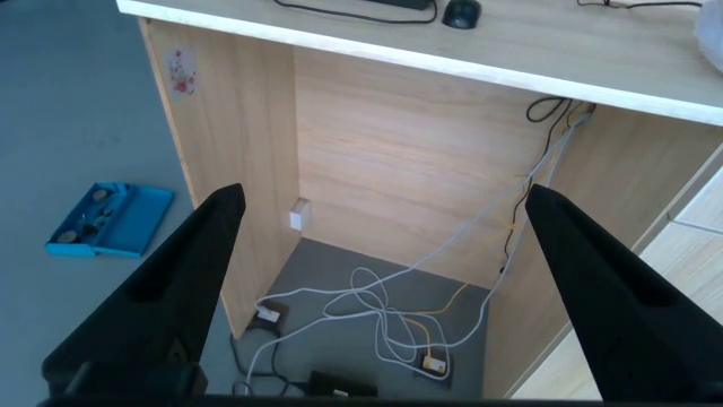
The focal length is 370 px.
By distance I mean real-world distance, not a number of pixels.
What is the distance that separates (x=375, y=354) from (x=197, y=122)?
2.768ft

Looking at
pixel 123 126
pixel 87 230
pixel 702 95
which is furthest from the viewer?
pixel 123 126

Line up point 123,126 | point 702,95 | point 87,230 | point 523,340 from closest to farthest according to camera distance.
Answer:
point 702,95 < point 523,340 < point 87,230 < point 123,126

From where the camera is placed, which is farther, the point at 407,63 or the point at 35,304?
the point at 35,304

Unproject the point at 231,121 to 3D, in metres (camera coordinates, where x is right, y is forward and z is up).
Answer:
(-0.296, 0.813, 0.199)

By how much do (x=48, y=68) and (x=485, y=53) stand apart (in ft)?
8.32

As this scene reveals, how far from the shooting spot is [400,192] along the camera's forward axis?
119.5 cm

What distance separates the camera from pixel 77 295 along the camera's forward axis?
1.19 meters

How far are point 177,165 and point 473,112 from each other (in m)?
1.26

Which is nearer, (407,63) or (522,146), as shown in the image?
(407,63)

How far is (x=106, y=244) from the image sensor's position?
129.8 centimetres

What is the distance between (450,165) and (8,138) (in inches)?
77.51

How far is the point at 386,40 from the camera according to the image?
0.47 metres

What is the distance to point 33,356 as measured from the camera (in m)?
1.06

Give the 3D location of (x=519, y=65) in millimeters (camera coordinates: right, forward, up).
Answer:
(182, 448, 177)

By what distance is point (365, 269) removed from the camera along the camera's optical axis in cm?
137.4

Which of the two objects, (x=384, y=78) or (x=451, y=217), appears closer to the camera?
(x=384, y=78)

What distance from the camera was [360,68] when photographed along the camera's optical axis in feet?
3.18

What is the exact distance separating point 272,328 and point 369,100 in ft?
2.51

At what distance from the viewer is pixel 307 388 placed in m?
1.09

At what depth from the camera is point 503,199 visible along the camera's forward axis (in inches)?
43.67

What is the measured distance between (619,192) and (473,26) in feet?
1.23

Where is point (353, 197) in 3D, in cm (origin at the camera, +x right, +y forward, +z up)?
(-4.4, 125.5, 5.1)
